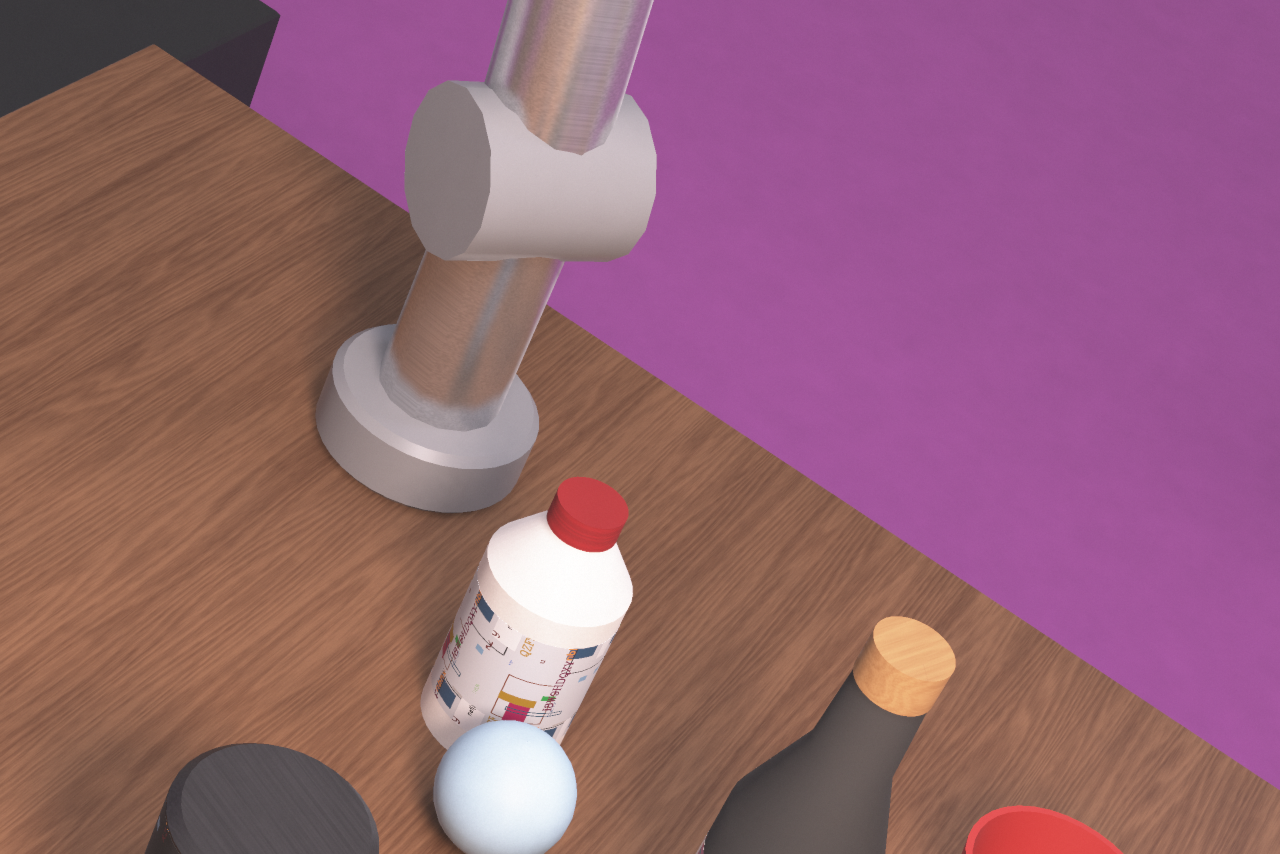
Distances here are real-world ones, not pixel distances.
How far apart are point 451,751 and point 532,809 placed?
42mm

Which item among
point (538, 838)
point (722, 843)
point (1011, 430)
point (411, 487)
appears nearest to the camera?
point (722, 843)

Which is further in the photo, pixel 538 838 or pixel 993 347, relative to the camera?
pixel 993 347

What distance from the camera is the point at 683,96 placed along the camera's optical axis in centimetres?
353.4

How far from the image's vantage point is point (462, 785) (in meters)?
1.073

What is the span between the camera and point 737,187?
3411 mm

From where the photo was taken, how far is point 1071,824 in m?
1.129

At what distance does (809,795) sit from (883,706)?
4.7 centimetres

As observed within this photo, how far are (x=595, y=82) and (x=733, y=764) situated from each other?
30.0cm

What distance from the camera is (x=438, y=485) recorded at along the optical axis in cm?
124.2

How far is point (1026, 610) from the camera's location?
9.709 feet

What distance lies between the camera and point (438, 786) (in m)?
1.085

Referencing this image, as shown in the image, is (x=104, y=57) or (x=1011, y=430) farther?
(x=1011, y=430)

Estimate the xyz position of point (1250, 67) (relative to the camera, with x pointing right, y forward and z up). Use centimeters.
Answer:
(93.4, 423.8, 55.0)

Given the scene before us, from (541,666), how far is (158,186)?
1.292ft

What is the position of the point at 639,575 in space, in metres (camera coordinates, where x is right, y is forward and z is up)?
(0.000, 1.277, -0.068)

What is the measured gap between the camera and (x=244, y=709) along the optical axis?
3.674 ft

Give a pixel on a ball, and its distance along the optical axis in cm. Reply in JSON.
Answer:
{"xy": [505, 790], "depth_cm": 106.8}
